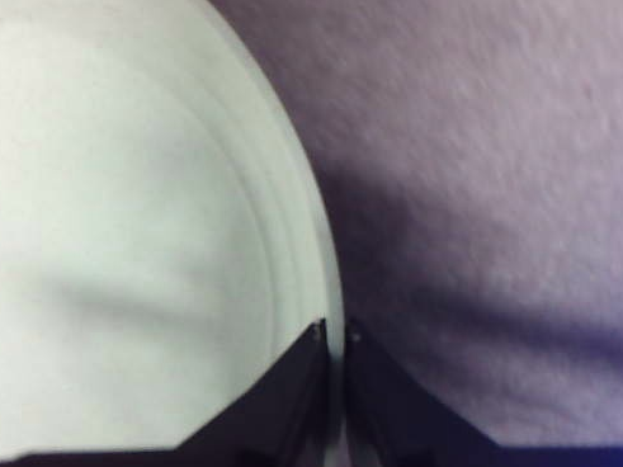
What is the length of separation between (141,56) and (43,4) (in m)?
0.031

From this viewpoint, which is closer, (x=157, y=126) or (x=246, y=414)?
(x=246, y=414)

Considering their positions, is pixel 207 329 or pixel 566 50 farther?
pixel 207 329

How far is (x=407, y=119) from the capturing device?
0.153 meters

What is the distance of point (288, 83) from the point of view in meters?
0.165

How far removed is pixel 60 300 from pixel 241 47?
0.318 feet

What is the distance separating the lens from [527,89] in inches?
5.63

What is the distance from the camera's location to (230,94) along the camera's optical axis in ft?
0.480

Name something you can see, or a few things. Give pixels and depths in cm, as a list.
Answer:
- plate [98, 221]: 17.3 cm

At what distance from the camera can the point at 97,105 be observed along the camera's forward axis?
0.552 feet

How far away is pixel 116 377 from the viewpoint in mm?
176

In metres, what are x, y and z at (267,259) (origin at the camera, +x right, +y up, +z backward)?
(-0.012, -0.007, -0.154)

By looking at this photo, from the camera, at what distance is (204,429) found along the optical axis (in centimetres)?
8.6

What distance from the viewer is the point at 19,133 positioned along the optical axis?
17.7 cm

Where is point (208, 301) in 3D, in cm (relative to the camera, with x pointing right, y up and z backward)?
(-2.9, -1.9, -16.3)

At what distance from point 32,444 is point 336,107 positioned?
0.138 m

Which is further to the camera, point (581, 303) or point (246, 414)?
point (581, 303)

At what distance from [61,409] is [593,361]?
0.153 m
